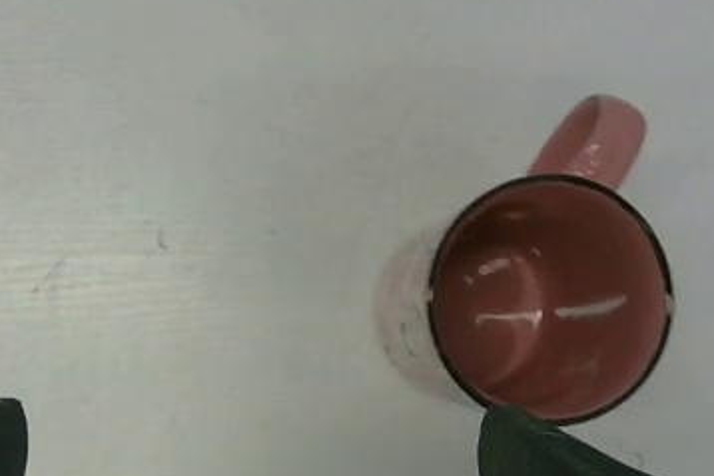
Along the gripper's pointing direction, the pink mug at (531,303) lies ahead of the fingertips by 169 mm.
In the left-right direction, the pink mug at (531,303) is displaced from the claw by 131 mm right.
